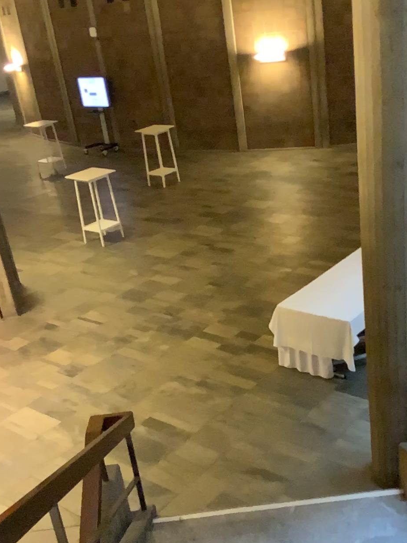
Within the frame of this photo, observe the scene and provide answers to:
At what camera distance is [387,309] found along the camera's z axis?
15.3 ft

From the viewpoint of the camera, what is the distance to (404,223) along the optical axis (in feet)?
14.6

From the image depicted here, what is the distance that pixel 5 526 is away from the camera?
2488 millimetres

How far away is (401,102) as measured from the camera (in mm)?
4179

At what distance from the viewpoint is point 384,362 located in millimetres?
4837

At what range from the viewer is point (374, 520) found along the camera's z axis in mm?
4539
